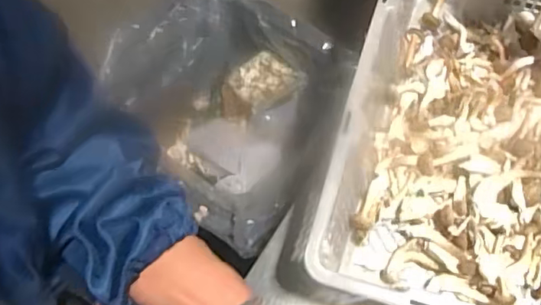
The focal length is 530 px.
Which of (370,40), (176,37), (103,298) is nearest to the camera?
(103,298)

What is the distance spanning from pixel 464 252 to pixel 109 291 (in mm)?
383

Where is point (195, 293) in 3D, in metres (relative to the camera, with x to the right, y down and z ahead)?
(-0.051, 0.100, 0.394)

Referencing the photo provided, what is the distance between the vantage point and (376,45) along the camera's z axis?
57.0 centimetres

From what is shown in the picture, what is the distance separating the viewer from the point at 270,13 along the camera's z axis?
1.063 meters

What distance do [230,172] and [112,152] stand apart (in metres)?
0.709

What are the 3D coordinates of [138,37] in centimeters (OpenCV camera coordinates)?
(-24.9, -22.5, 108.1)

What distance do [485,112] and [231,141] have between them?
62.2cm

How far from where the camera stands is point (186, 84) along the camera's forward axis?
1.194m

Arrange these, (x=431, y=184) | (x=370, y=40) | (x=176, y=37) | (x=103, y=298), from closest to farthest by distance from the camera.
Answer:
(x=103, y=298), (x=370, y=40), (x=431, y=184), (x=176, y=37)

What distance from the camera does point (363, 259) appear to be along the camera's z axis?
634 millimetres

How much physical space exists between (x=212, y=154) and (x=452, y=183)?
0.615 m

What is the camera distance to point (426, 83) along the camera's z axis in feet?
2.290

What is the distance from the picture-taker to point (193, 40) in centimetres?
110.1

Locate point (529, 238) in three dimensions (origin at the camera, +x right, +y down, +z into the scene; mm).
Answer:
(310, 104, 598)

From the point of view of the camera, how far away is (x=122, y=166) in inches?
16.18

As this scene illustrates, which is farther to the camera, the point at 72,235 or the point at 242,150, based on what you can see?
the point at 242,150

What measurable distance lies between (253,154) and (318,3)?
0.825 metres

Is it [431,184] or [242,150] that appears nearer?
[431,184]

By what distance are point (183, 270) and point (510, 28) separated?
1.904 feet

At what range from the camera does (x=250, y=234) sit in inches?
31.24

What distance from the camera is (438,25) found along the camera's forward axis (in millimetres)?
738

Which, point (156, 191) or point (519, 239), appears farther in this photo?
point (519, 239)
